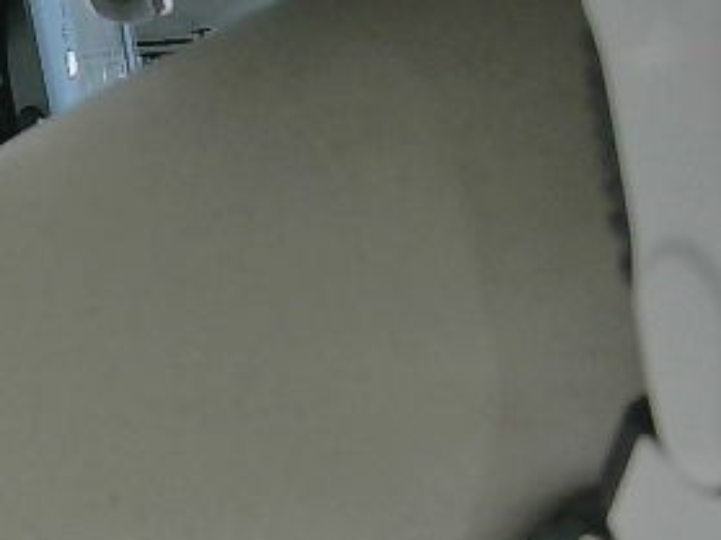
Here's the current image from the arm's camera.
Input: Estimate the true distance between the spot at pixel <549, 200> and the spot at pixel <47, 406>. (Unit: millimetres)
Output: 52
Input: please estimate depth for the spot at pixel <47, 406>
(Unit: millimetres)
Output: 117
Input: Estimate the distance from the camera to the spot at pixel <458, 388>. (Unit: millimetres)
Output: 107
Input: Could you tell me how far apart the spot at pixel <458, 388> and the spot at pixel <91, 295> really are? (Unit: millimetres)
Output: 36
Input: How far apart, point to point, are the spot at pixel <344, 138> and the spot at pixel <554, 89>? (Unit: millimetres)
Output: 19
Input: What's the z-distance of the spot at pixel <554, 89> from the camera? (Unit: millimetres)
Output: 105
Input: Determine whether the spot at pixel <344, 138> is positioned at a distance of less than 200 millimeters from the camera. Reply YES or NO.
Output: YES
